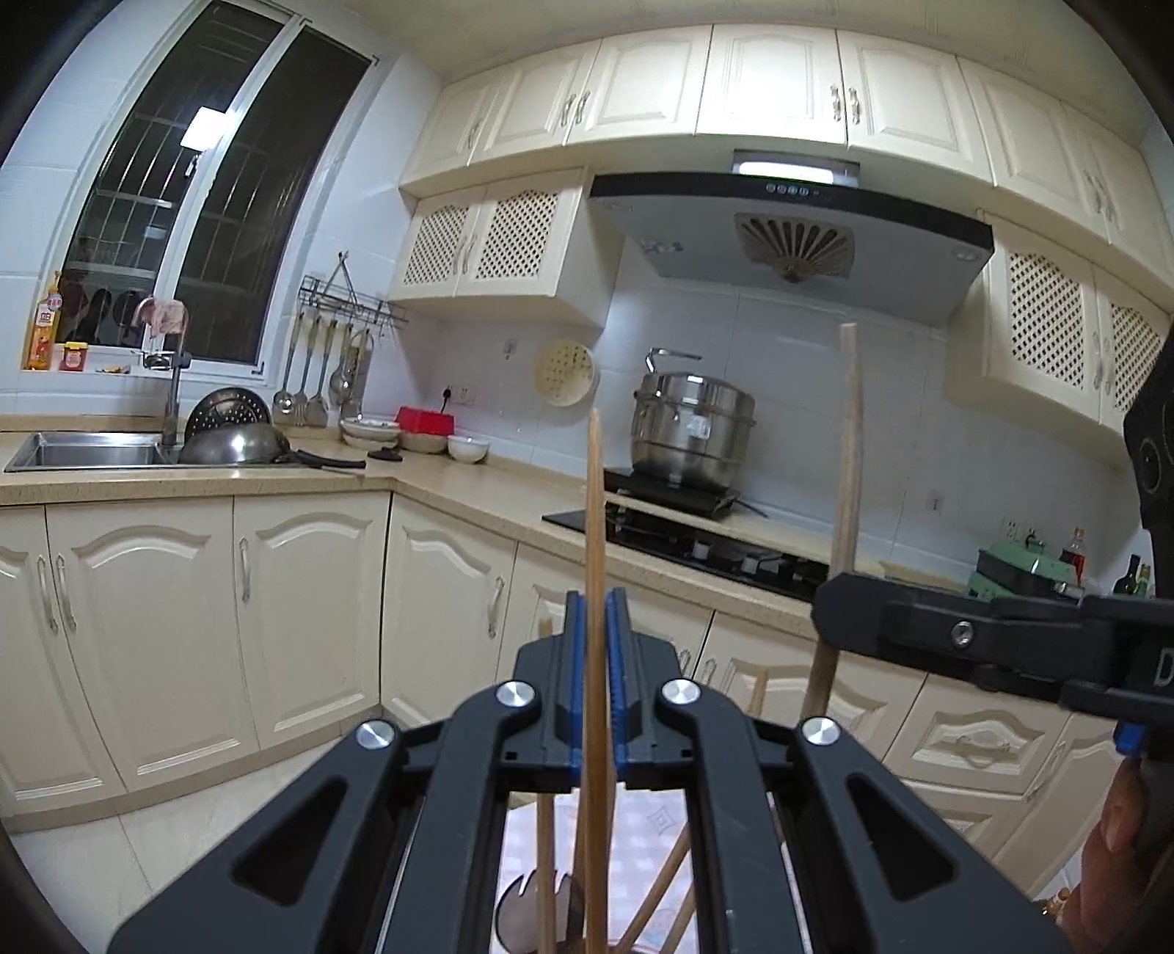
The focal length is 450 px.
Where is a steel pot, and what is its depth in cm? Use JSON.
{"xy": [690, 422], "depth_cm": 93.4}
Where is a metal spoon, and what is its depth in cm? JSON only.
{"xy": [315, 412], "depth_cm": 131.8}
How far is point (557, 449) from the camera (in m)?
1.503
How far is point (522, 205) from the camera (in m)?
1.176
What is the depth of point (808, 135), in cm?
69.7
